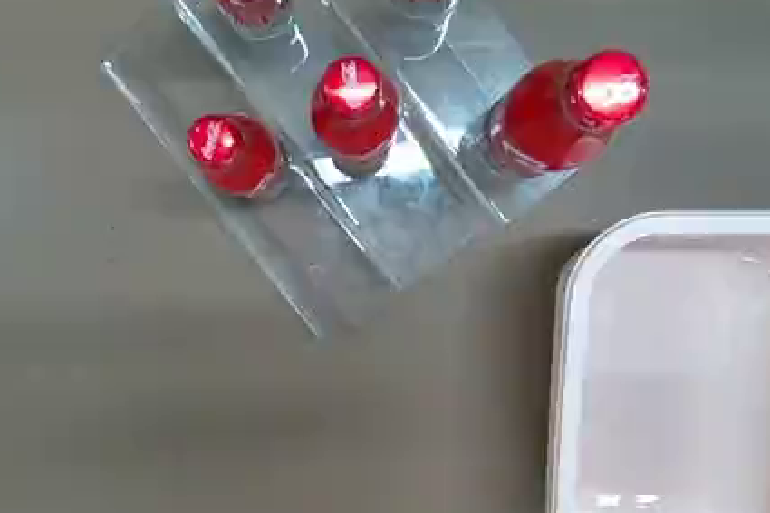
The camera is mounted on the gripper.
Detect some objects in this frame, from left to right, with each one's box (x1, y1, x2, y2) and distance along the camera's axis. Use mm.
red bottle: [187, 114, 283, 198], 401 mm
red bottle: [312, 56, 399, 174], 325 mm
red bottle: [487, 51, 649, 176], 293 mm

